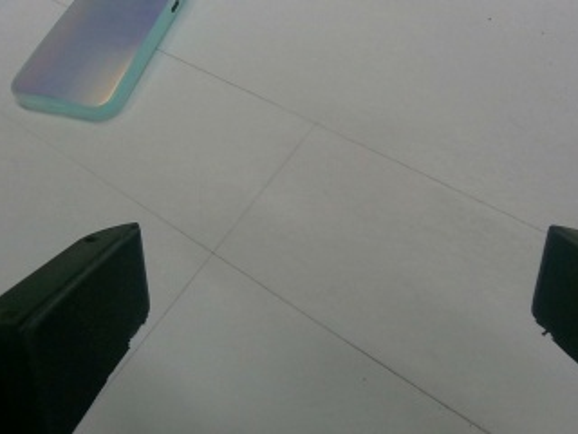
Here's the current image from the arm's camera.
Need depth of the phone @ <93, 55> from the camera.
Answer: It's about 10.1 inches away.
Please give distance of point <324, 259> from the phone @ <93, 55>.
Answer: ~7.9 inches
Depth-wise, how much farther is point <465, 107> than point <479, 263>?
Answer: Just about 1.5 inches.
Tell me how far into the scene point <300, 237> sits, measured from the camera.
Answer: It's roughly 7.6 inches from the lens.
how far away is point <517, 254> from the camera in this shot
Answer: About 7.0 inches.
I need to know: is point <324, 259> nearer the camera than point <320, 78> is?
Answer: Yep.
What's the camera depth reading for point <555, 91>?
Answer: Approximately 8.4 inches.
